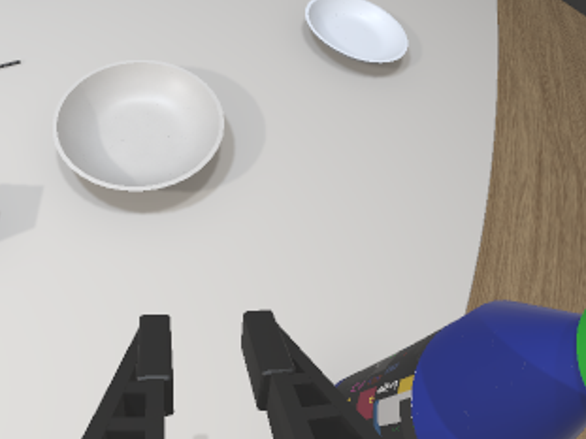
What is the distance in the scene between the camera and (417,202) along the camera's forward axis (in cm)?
33.4

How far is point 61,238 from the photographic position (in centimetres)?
25.4

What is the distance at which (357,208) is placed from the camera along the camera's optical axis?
318mm

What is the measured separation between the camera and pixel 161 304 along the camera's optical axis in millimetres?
252

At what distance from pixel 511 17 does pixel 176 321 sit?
2269mm

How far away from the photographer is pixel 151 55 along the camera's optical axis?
0.343 meters

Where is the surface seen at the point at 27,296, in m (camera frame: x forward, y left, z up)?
(0.231, 0.149, -0.047)

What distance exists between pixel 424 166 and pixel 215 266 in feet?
0.600

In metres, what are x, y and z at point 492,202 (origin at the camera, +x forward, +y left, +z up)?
(1.303, -0.598, 0.043)

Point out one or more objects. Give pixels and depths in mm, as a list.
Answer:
- bottle (513, 385): 116 mm
- bowl (138, 125): 302 mm

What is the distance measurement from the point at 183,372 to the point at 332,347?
0.285 ft

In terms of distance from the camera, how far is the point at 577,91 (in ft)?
5.847

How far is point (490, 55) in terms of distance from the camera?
1.519 ft

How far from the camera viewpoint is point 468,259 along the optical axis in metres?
0.322
